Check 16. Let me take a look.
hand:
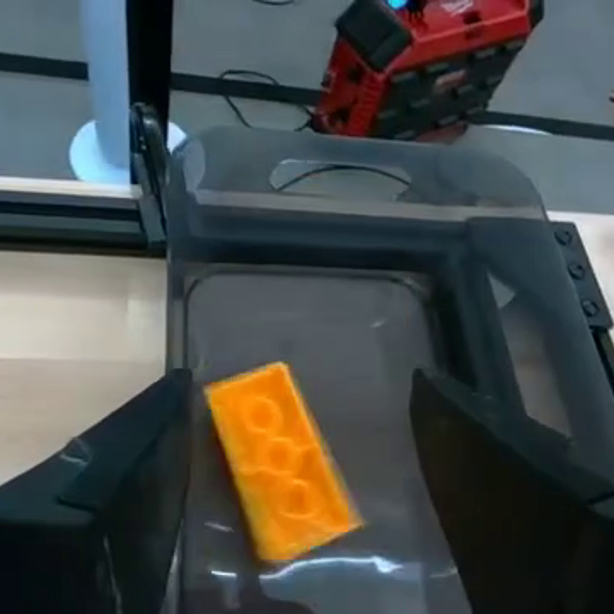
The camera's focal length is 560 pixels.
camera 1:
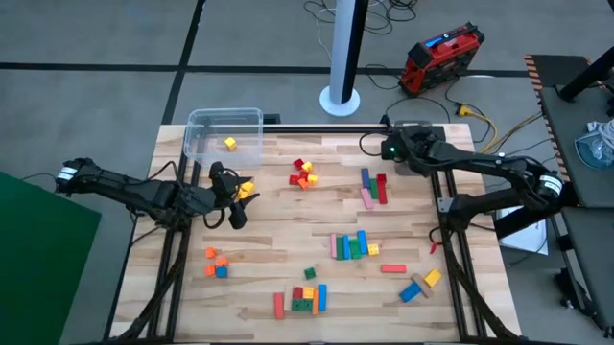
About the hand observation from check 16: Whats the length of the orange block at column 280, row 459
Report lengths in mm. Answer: 64
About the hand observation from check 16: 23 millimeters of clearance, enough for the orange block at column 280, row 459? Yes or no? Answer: no
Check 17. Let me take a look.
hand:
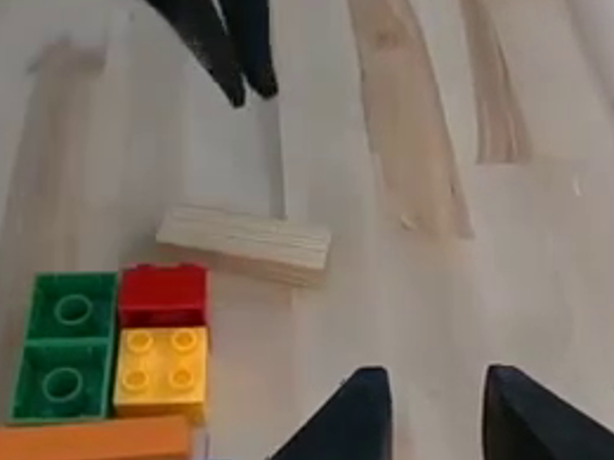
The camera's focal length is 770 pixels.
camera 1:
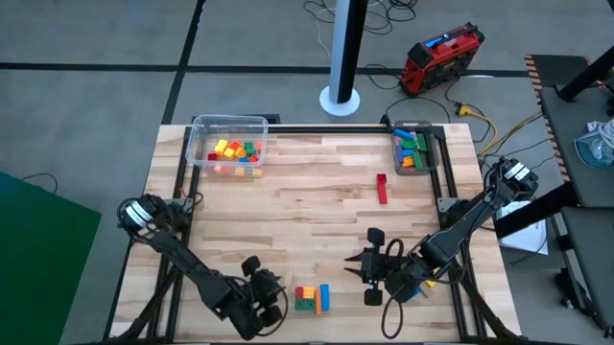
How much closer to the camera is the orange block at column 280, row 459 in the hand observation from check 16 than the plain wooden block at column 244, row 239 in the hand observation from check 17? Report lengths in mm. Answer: 150
